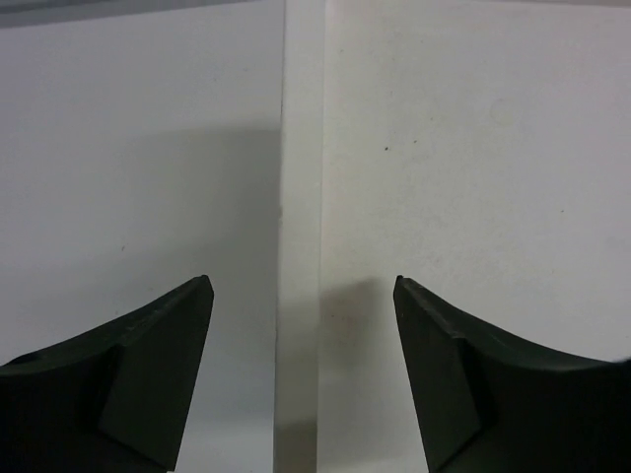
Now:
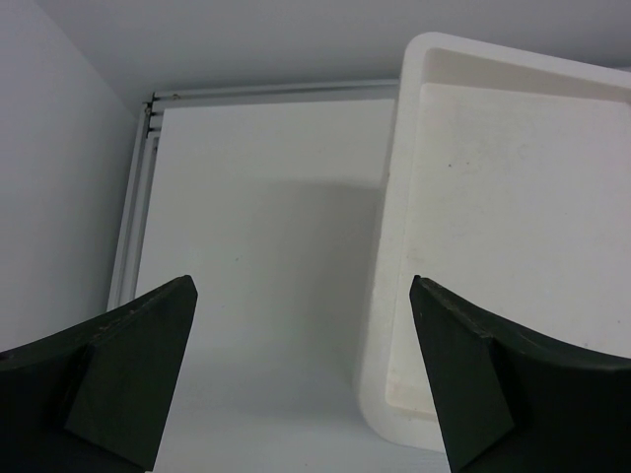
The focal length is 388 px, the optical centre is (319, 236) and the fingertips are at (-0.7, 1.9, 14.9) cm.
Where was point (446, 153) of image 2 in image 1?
[378, 126]
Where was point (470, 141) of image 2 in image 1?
[417, 100]
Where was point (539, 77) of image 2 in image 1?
out of view
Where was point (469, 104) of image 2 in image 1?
[411, 31]
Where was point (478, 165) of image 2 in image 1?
[430, 143]
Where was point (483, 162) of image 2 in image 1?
[438, 137]
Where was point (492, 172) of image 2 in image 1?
[453, 154]
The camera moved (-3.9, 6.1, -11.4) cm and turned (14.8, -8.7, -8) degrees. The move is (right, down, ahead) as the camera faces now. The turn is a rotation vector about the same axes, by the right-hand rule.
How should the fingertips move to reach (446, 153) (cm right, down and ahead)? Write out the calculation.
In image 1: (378, 126)
Lens distortion: small
With the camera's turn undone = (378, 126) rotated by (-14.8, 8.7, 8) degrees = (445, 240)
Disparity in y = 240 - 153 = 87 px
Pixels from centre = 240 - 236 = 4 px
Depth = (focal length * move down - pixels from centre * move ahead) / disparity = (388 * 6.1 - 4 * (-11.4)) / 87 = (2366.8 - (-45.6)) / 87 = 2412.4 / 87 = 27.7 cm
Right of the camera = (x - centre x) * depth / focal length = (446 - 319) * 27.7 / 388 = 9.1 cm
Down from the camera = (y - centre y) * depth / focal length = (153 - 236) * 27.7 / 388 = -5.9 cm
Offset = (right, down, depth) - fingertips = (9.1, -5.9, 27.7) - (-0.7, 1.9, 14.9) = (9.8, -7.8, 12.8) cm
If I closed now, would that point be between the fingertips? no
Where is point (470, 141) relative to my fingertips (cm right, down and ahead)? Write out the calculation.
In image 1: (417, 100)
Lens distortion: small
With the camera's turn undone = (417, 100) rotated by (-14.8, 8.7, 8) degrees = (487, 220)
Disparity in y = 220 - 141 = 79 px
Pixels from centre = 220 - 236 = -16 px
Depth = (focal length * move down - pixels from centre * move ahead) / disparity = (388 * 6.1 - (-16) * (-11.4)) / 79 = (2366.8 - 182.4) / 79 = 2184.4 / 79 = 27.7 cm
Right of the camera ≈ 10.9 cm
Down from the camera ≈ -6.9 cm
Offset = (right, down, depth) - fingertips = (10.9, -6.9, 27.7) - (-0.7, 1.9, 14.9) = (11.6, -8.8, 12.8) cm
If I closed now, would that point be between the fingertips? no
